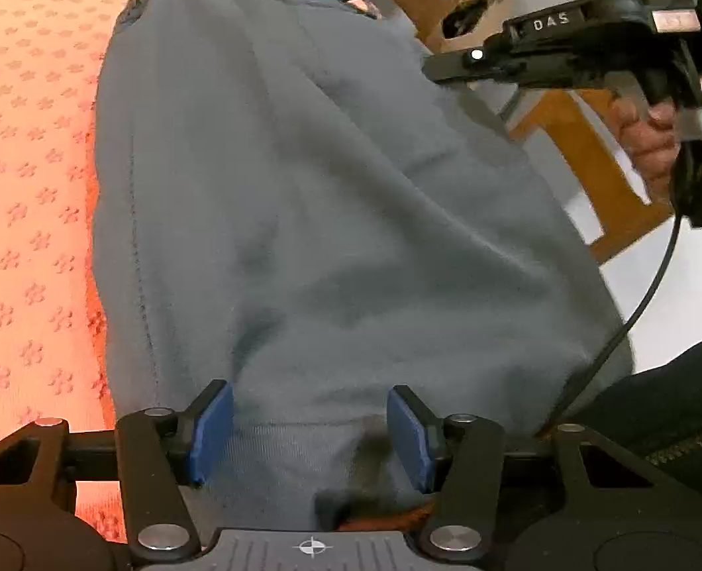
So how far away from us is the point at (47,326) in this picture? Depth: 0.181 m.
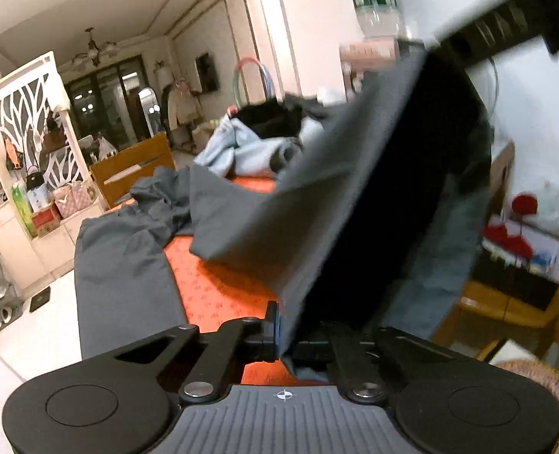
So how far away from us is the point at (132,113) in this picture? Depth: 4.859 m.
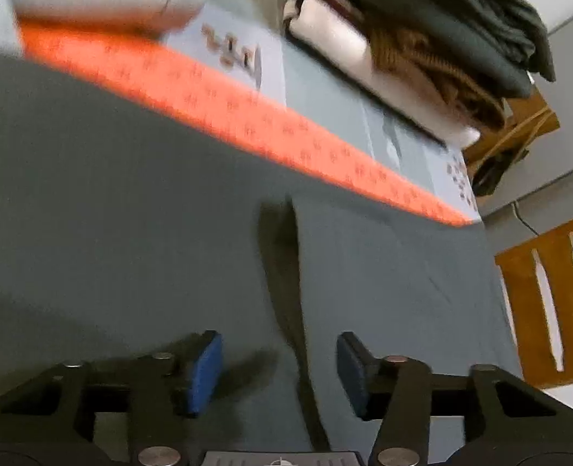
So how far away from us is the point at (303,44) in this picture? Depth: 0.361 m.
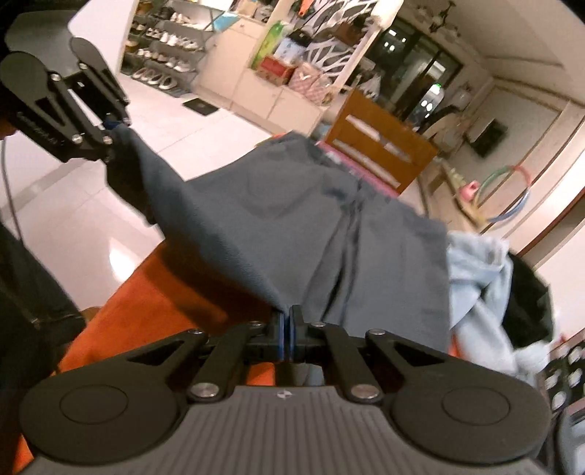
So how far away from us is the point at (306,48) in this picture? Depth: 2.034 m.
